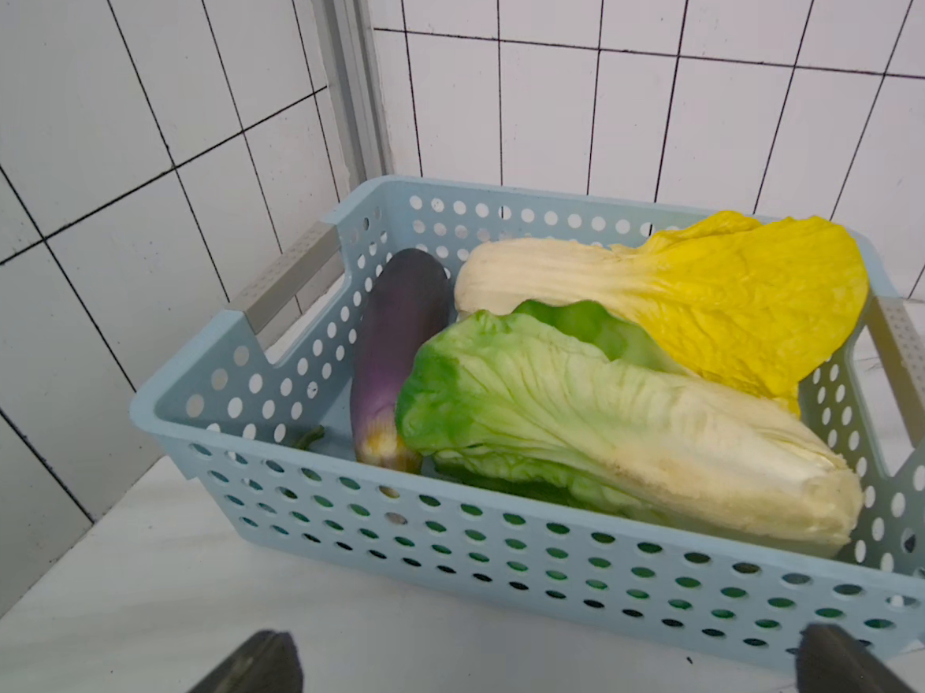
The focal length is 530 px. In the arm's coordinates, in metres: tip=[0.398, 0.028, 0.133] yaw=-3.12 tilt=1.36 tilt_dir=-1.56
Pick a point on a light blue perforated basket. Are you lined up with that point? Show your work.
Light blue perforated basket: at (697, 592)
Spot straight below the gripper: below the picture
Gap right in the picture ≈ 0.058 m
Gap up in the picture ≈ 0.045 m
Picture right, in the arm's axes = (cos(yaw), sin(yaw)) = (cos(-3.12), sin(-3.12)) = (-1.000, -0.022)
Picture up, in the arm's axes = (-sin(yaw), cos(yaw)) = (0.022, -1.000)
Move = gap right × picture right + gap up × picture up = 0.058 × (-1.000, -0.022) + 0.045 × (0.022, -1.000) = (-0.057, -0.046) m
Goal = tip + move = (0.398, 0.028) + (-0.057, -0.046) = (0.341, -0.018) m
Length of the move = √((-0.057)² + (-0.046)²) = 0.073 m
Lined up (within 0.02 m)? 0.073 ≥ 0.02, so no
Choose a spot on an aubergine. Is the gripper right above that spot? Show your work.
Aubergine: at (403, 320)
Spot straight below the gripper: below the picture
Gap right in the picture ≈ -0.057 m
Gap up in the picture ≈ 0.171 m
Picture right, in the arm's axes = (cos(yaw), sin(yaw)) = (cos(-3.12), sin(-3.12)) = (-1.000, -0.022)
Picture up, in the arm's axes = (-sin(yaw), cos(yaw)) = (0.022, -1.000)
Move = gap right × picture right + gap up × picture up = -0.057 × (-1.000, -0.022) + 0.171 × (0.022, -1.000) = (0.061, -0.170) m
Goal = tip + move = (0.398, 0.028) + (0.061, -0.170) = (0.459, -0.142) m
Length of the move = √(0.061² + (-0.170)²) = 0.181 m
Lined up (within 0.02 m)? 0.181 ≥ 0.02, so no
